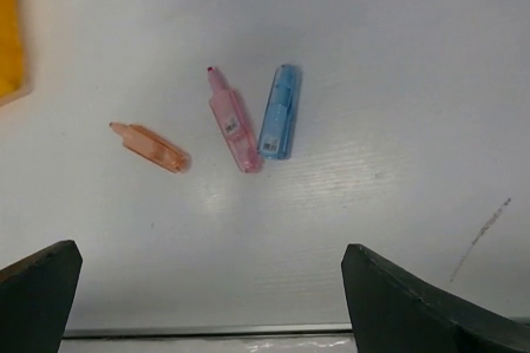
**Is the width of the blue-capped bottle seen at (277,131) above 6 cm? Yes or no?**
no

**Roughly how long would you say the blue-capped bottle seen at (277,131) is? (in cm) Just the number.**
8.4

